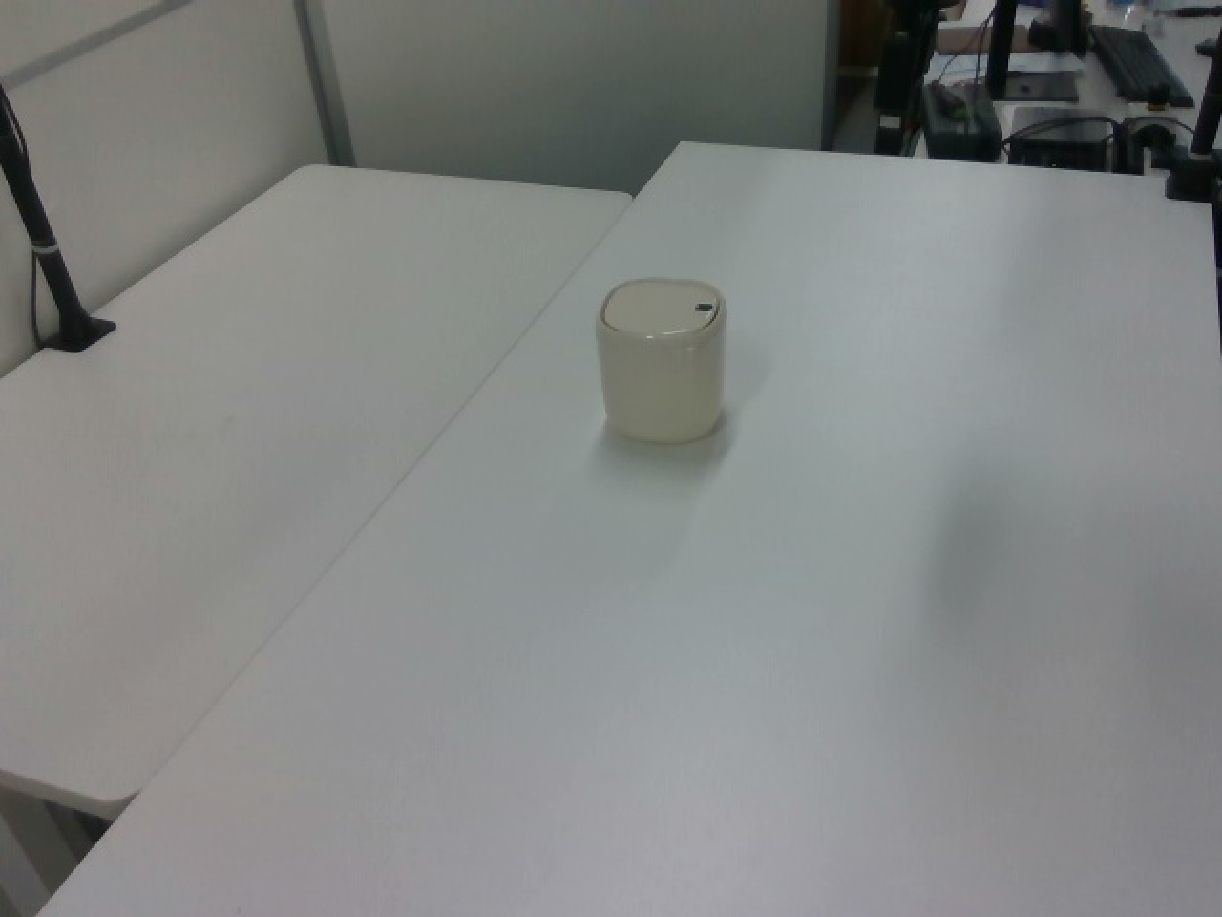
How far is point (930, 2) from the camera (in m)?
0.913
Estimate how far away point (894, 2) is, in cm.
92.0
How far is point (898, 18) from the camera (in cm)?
92.5
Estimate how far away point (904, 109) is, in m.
0.927
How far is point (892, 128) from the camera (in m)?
0.957
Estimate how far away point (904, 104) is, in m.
0.924
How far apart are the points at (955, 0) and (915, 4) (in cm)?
3.4
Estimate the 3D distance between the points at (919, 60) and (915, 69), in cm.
0.8
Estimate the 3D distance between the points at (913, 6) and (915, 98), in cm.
12.9
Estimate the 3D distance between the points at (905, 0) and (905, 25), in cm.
1.9
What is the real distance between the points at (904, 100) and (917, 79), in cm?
3.3
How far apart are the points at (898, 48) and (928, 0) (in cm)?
4.6
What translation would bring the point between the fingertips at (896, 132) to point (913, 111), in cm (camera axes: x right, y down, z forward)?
2.2, -2.6, 2.7
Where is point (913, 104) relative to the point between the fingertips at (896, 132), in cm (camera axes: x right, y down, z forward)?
2.1, -3.2, 2.4
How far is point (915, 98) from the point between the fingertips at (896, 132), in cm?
4.7
